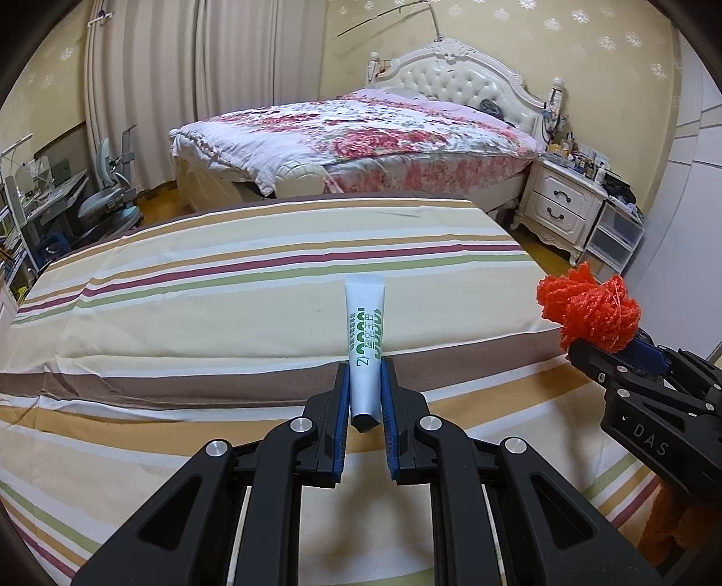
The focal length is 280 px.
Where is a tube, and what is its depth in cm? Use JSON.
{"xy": [364, 290], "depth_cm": 15.6}
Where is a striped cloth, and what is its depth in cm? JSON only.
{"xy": [161, 341], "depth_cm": 17.6}
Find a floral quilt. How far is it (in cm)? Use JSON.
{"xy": [372, 139], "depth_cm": 62.6}
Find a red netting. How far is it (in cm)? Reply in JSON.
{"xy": [598, 314], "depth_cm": 11.5}
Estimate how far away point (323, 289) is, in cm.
22.8
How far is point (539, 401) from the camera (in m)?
0.158
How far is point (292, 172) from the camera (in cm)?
42.9
